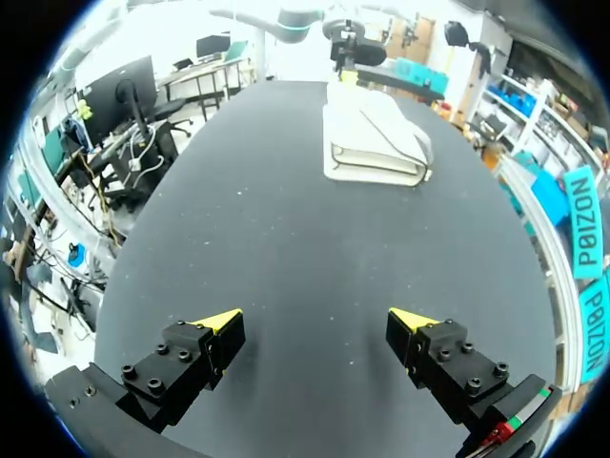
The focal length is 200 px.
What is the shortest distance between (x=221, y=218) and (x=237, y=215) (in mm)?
19

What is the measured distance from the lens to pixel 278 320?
0.15 metres

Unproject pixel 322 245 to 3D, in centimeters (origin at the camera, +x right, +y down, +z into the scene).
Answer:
(0.7, 0.8, 19.2)

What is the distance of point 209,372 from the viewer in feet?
0.20

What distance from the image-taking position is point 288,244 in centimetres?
18.9

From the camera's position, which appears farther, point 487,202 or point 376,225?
point 487,202

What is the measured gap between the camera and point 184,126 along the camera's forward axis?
1.87 m

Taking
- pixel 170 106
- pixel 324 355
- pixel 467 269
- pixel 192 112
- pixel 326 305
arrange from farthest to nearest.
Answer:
pixel 192 112
pixel 170 106
pixel 467 269
pixel 326 305
pixel 324 355

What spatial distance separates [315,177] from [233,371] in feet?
0.74

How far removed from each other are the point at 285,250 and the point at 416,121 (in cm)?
50.9

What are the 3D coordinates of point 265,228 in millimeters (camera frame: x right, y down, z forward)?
(-50, -9, 197)

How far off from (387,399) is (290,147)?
1.080 feet

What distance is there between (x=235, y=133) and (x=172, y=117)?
10.333 feet

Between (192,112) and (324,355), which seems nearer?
(324,355)

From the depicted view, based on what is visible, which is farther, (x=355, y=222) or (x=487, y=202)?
(x=487, y=202)

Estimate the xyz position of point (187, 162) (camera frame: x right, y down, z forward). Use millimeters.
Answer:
(-202, -118, 256)

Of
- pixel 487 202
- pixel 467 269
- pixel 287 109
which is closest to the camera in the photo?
pixel 467 269

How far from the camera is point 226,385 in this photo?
0.372 ft

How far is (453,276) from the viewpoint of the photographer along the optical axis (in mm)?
183

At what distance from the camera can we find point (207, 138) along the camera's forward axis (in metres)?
0.30

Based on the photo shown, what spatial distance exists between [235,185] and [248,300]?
143mm

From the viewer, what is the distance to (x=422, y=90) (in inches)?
37.64

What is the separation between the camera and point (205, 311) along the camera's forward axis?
0.475 ft
